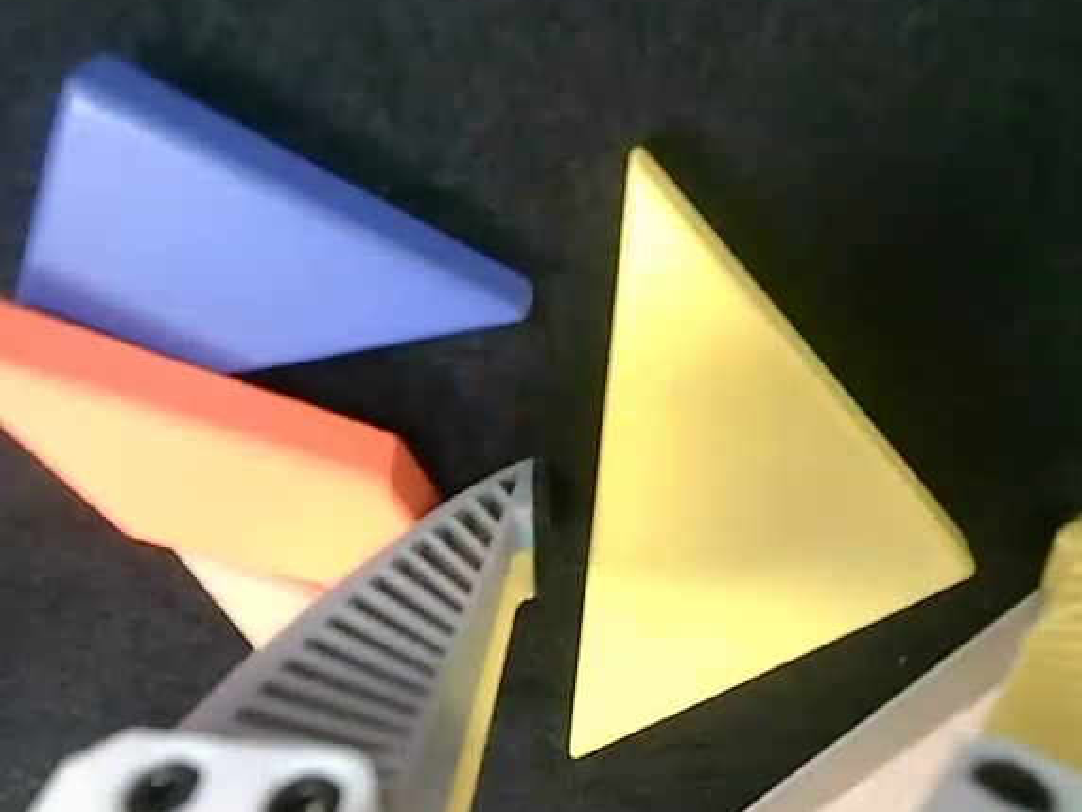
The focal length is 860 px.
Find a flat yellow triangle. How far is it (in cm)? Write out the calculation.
Location: (729, 477)
Opposite edges: (600, 451), (922, 483)
Apparent size = √((922 - 600)² + (483 - 451)²) = 324 px
Physical size ≈ 3.9 cm
Distance = focal length · physical size / apparent size = 860 · 3.9 / 324 = 10.4 cm
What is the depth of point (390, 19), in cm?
8.2
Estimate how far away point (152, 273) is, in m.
0.09
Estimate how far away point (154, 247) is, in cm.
8.6
